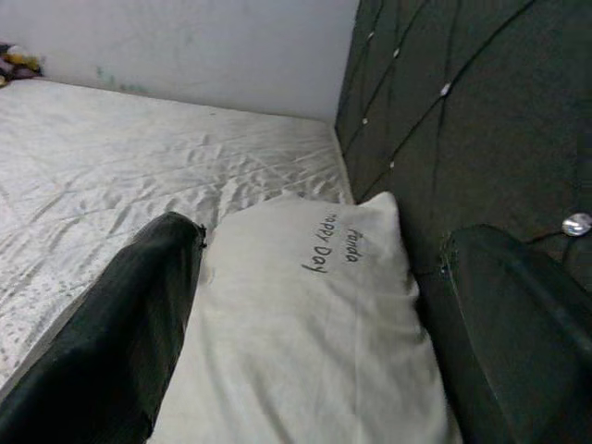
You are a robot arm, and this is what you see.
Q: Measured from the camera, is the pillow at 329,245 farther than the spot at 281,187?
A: No.
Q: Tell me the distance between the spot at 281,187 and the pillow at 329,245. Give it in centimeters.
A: approx 46.2 cm
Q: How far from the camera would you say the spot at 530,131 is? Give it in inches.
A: The camera is 13.7 in from the spot at 530,131.
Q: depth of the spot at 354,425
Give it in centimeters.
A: Maybe 30.1 cm.
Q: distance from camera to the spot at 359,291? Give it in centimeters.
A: Roughly 42.3 cm.
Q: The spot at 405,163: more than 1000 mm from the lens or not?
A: No.
